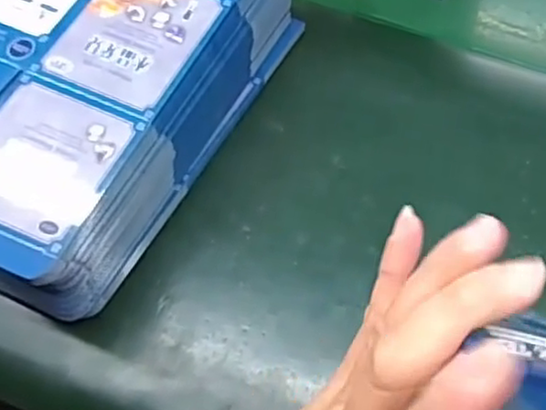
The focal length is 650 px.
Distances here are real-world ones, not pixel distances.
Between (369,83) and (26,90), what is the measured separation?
218mm

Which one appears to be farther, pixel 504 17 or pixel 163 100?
pixel 504 17

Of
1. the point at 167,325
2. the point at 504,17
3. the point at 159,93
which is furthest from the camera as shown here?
the point at 504,17

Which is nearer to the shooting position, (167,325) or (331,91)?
(167,325)

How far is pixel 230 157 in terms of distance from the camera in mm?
456

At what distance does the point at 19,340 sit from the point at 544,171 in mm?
333

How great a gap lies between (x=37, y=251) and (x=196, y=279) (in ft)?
0.327

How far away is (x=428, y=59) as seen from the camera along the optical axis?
468 millimetres

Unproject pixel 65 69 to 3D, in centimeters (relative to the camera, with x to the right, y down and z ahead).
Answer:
(-11.3, -7.9, 39.3)

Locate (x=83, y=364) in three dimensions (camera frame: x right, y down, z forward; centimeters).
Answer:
(-10.1, 8.6, 41.8)

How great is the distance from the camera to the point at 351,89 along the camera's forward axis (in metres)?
0.471

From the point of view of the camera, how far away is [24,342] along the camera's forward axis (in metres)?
0.429

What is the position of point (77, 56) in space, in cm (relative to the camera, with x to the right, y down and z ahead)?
(-10.8, -8.6, 39.5)

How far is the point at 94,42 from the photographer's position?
39.7 cm

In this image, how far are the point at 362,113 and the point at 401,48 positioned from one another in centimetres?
6.6

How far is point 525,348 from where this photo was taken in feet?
0.570

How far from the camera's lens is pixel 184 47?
1.277 feet

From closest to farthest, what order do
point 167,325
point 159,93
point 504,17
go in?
point 159,93, point 167,325, point 504,17

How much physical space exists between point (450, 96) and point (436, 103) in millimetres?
12

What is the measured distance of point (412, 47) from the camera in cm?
47.7

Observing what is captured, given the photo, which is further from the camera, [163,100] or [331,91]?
[331,91]

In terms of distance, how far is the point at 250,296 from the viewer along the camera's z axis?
419mm

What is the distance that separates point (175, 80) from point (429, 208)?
17.3 centimetres
